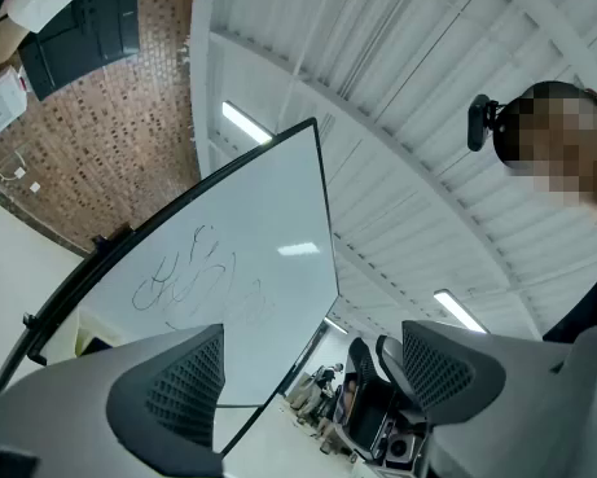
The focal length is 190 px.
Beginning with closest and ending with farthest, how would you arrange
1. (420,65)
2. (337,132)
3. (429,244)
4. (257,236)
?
1. (257,236)
2. (420,65)
3. (337,132)
4. (429,244)

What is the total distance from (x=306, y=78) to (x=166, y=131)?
1.920m

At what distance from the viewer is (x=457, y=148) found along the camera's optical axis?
119.0 centimetres

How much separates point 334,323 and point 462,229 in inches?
198.85

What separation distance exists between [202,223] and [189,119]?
110.09 inches

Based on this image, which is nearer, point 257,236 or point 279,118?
point 257,236

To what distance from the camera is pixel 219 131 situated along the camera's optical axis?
293.9cm

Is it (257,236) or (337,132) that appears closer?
(257,236)

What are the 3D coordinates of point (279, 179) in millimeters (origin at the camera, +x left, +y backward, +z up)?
(56, -535, 168)

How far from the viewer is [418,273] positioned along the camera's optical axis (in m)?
2.487

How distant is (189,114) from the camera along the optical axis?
2.200 m

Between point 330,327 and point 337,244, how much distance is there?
3.963 meters

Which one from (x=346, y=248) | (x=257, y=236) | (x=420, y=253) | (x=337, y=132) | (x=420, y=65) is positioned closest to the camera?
(x=257, y=236)

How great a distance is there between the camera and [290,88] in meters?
1.481

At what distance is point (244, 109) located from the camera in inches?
87.15

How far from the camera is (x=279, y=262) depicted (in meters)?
0.668

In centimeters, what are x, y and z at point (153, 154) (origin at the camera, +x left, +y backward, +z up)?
(197.8, -220.1, 109.5)

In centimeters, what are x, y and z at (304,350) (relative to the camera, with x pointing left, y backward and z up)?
(-3.3, -120.5, -73.8)

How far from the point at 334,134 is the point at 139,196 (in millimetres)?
2859

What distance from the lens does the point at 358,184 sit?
2.110m

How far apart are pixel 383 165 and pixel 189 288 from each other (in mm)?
1903

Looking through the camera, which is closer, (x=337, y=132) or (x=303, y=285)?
(x=303, y=285)

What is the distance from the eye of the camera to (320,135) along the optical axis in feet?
6.313
